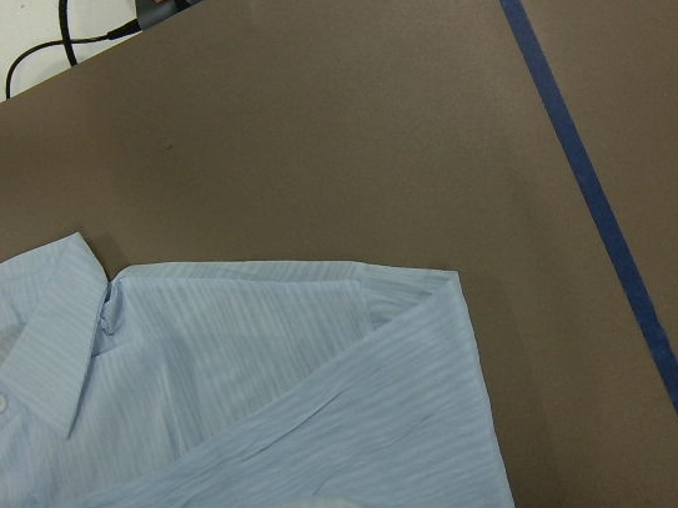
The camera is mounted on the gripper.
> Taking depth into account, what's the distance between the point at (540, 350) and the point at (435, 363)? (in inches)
2.1 inches
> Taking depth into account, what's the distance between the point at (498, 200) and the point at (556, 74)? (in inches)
2.9 inches
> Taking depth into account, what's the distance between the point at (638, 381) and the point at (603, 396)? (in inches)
0.7 inches
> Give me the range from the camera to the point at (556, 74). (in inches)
12.2 inches
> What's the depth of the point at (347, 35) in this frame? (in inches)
13.2 inches
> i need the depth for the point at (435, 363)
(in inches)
11.9 inches
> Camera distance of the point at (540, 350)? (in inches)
11.8 inches
